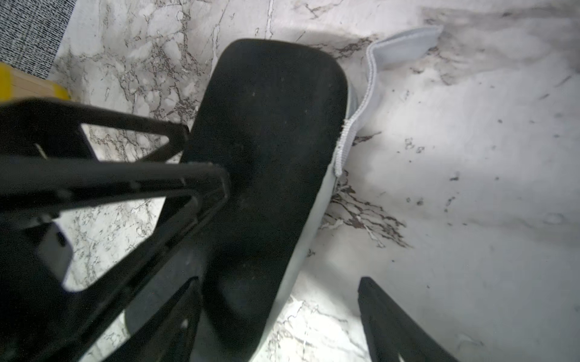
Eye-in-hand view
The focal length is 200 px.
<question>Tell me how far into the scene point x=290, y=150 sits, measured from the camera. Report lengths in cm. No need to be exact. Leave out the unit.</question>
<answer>10</answer>
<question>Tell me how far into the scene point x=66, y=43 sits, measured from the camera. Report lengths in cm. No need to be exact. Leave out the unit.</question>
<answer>31</answer>
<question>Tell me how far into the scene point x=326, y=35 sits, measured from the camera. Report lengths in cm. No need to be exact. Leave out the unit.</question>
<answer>14</answer>
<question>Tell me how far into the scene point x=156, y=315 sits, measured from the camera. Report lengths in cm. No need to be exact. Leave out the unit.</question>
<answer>7</answer>
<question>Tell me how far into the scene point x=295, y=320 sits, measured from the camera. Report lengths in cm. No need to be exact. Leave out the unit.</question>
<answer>12</answer>
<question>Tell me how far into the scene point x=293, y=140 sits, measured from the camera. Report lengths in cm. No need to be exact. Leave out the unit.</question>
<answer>10</answer>
